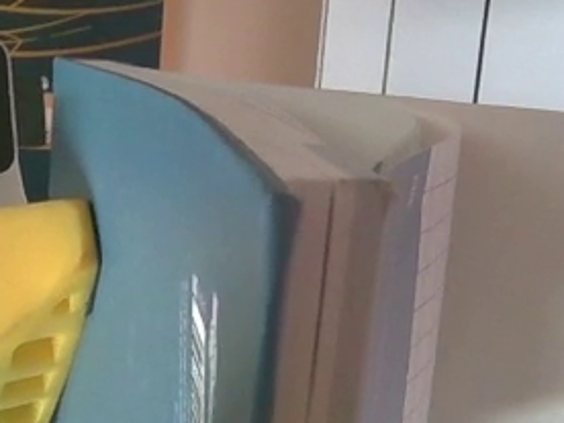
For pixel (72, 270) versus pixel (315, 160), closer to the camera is pixel (315, 160).
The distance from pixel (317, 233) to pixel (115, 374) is 0.087 metres.
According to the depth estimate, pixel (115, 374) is 0.138 metres from the camera.
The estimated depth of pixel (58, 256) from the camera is 0.153 metres.
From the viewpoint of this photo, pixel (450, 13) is 0.460 metres away.
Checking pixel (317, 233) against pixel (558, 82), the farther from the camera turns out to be pixel (558, 82).
